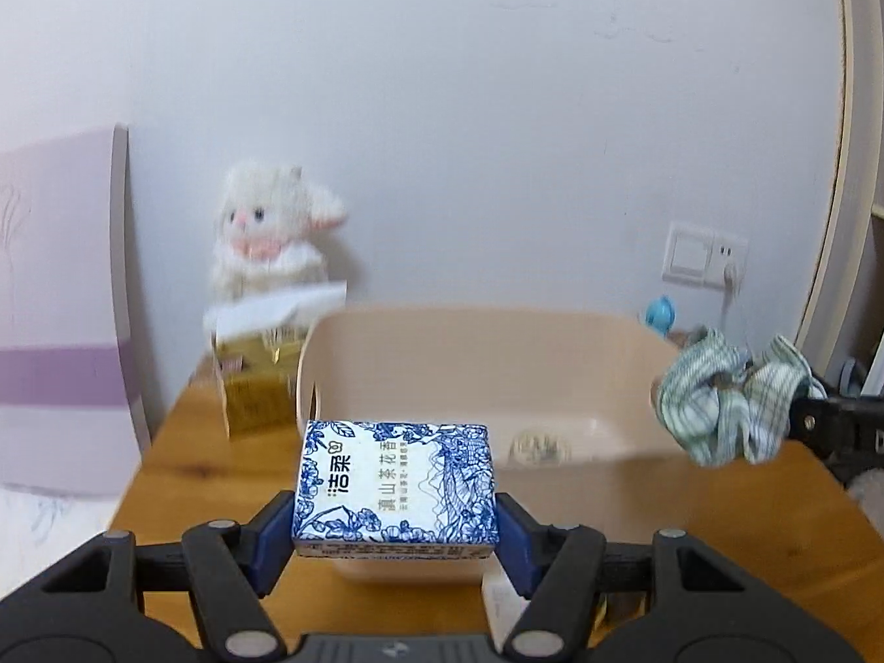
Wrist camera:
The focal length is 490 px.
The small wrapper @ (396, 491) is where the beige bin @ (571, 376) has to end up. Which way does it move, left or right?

Left

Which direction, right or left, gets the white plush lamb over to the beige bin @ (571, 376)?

Right

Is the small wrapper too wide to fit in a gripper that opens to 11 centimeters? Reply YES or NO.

NO

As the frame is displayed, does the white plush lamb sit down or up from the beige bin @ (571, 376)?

Up

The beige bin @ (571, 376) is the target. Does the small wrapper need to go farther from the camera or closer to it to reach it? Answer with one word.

Farther

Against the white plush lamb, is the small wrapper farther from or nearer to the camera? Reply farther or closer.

Closer

